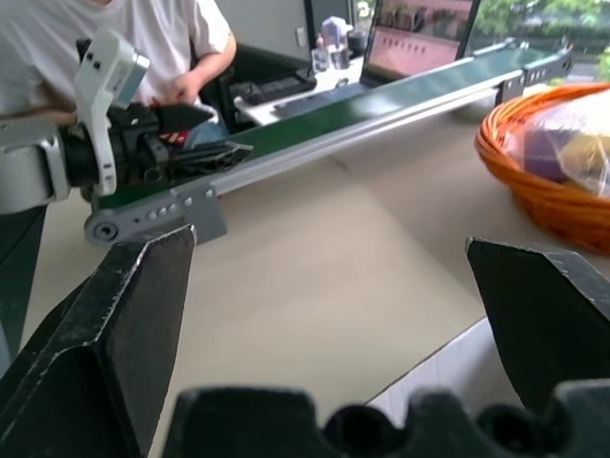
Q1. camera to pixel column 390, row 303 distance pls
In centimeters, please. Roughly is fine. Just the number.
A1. 38

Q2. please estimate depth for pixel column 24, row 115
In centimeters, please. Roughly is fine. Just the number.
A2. 86

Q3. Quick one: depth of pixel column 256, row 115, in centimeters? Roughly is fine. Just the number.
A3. 96

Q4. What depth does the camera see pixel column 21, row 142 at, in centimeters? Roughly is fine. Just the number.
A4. 30

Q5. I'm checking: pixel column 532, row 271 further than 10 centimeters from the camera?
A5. No.

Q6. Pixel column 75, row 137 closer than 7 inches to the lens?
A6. No.

